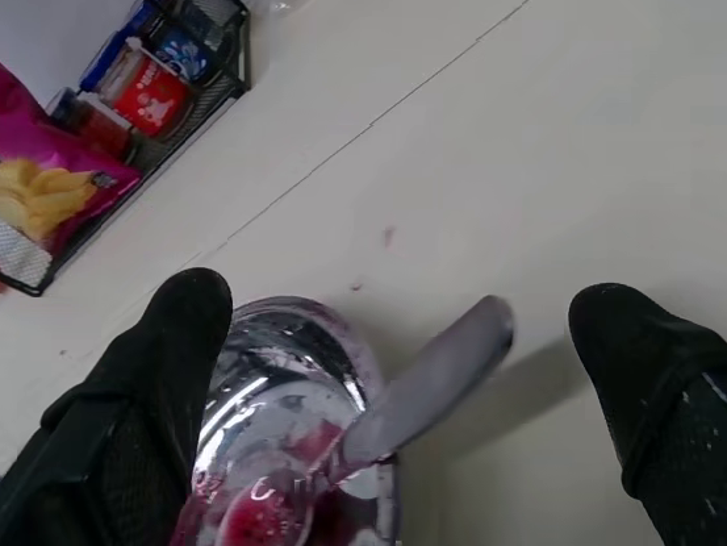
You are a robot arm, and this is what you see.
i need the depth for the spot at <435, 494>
Roughly 12.6 centimetres

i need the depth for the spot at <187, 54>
Roughly 44.7 centimetres

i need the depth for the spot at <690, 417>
Roughly 6.8 centimetres

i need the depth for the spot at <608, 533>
Roughly 9.9 centimetres

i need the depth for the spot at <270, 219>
Roughly 26.7 centimetres

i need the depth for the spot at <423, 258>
Roughly 17.5 centimetres

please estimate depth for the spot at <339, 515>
Roughly 13.6 centimetres

